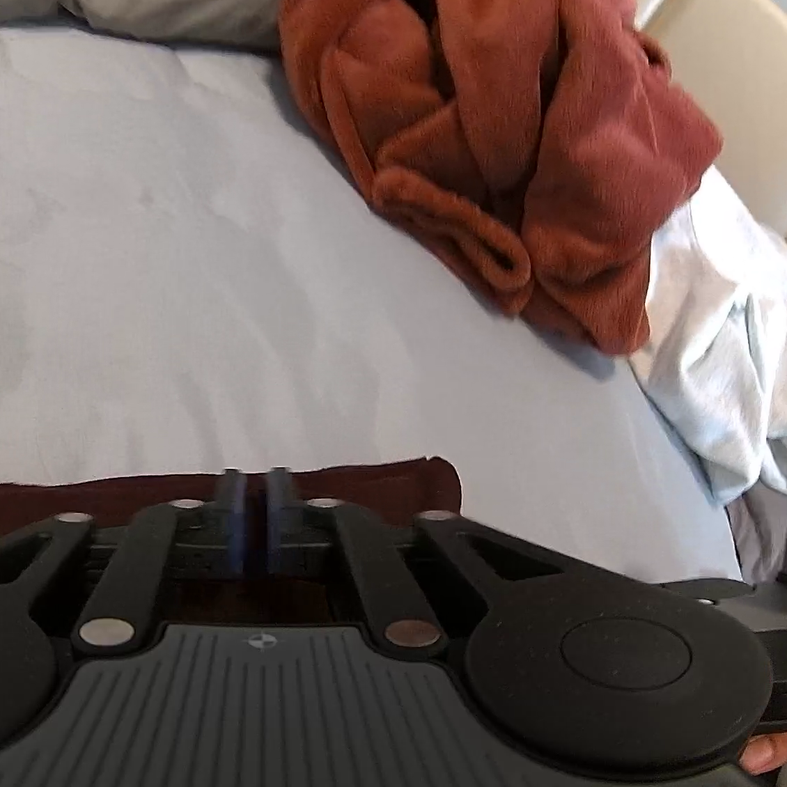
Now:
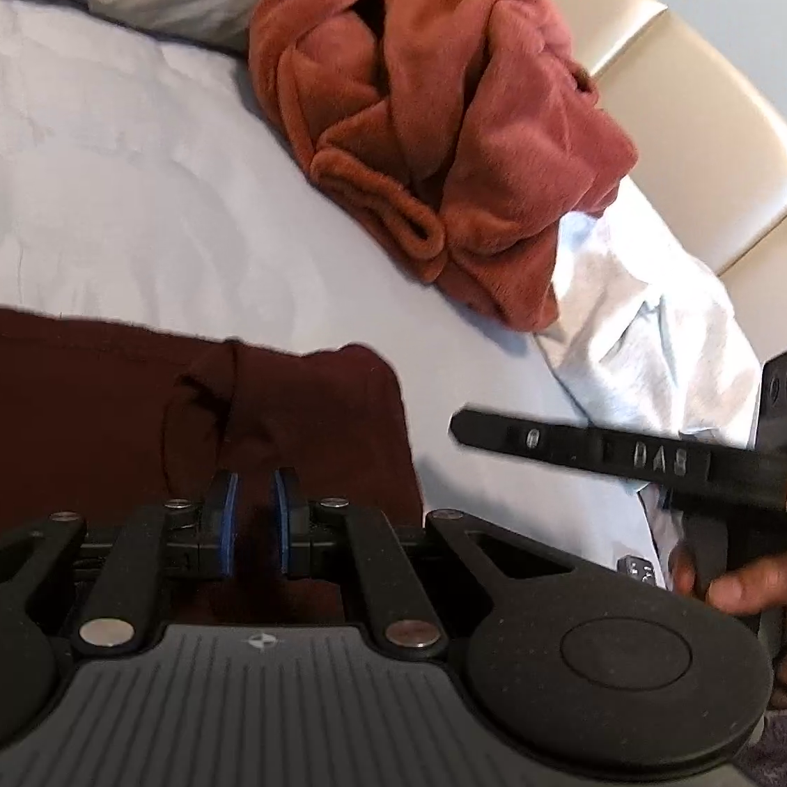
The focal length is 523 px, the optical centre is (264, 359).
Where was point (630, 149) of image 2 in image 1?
[714, 134]
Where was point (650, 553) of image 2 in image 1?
[734, 570]
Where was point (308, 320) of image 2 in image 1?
[393, 403]
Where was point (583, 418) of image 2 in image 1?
[674, 437]
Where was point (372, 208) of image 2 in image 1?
[447, 234]
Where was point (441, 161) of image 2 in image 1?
[520, 173]
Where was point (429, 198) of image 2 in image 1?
[508, 216]
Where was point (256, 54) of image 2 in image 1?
[292, 58]
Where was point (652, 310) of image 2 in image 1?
[740, 311]
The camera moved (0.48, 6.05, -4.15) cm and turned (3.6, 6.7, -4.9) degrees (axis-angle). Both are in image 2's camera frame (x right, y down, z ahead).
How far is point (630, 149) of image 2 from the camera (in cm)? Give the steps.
Match in image 1: (714, 134)
Lens distortion: too large to triangulate
Depth by eye ≈ 35.3 cm
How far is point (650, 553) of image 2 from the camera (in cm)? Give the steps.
Match in image 1: (734, 570)
Lens distortion: too large to triangulate
Depth by eye ≈ 37.2 cm
